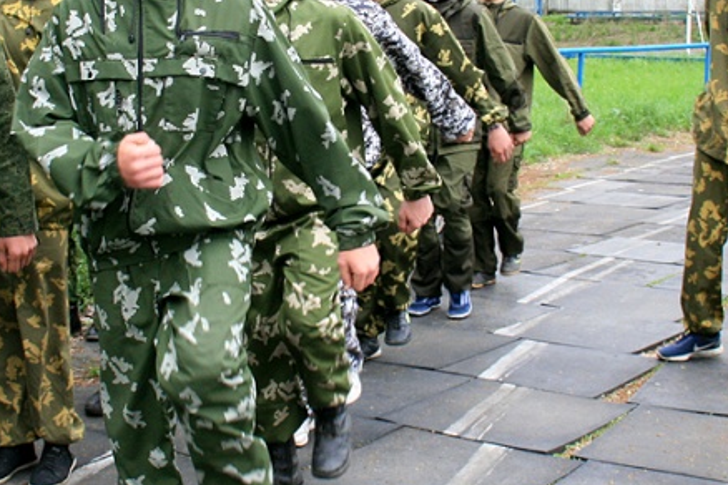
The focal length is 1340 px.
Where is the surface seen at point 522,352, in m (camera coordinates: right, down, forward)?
(0.78, 0.54, 6.71)

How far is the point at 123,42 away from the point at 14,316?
1.59 meters

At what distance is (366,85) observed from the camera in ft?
15.5

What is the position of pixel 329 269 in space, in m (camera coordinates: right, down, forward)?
(-0.12, 0.09, 4.48)

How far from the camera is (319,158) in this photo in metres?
3.87

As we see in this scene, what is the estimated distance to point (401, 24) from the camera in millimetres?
6925

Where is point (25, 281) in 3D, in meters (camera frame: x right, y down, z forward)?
(-1.22, 0.14, 4.81)

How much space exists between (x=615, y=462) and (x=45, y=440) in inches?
82.8

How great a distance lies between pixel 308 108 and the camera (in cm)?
379

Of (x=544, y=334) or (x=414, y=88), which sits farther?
(x=544, y=334)

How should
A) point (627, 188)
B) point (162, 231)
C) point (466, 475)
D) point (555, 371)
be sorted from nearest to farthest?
point (162, 231), point (466, 475), point (555, 371), point (627, 188)

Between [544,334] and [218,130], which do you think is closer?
[218,130]

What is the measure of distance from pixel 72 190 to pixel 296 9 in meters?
1.58

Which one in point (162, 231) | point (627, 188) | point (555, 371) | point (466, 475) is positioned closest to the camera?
point (162, 231)

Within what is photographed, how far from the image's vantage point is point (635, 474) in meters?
4.95

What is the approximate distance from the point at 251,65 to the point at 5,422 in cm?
189

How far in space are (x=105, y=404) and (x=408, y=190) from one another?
4.82ft

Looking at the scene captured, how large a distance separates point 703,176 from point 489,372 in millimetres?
1374

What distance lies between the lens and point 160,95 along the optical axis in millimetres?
3607

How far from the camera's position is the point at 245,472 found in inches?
146

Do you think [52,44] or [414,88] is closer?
[52,44]

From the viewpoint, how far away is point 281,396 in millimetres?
4572

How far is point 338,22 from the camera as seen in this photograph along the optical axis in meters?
4.76
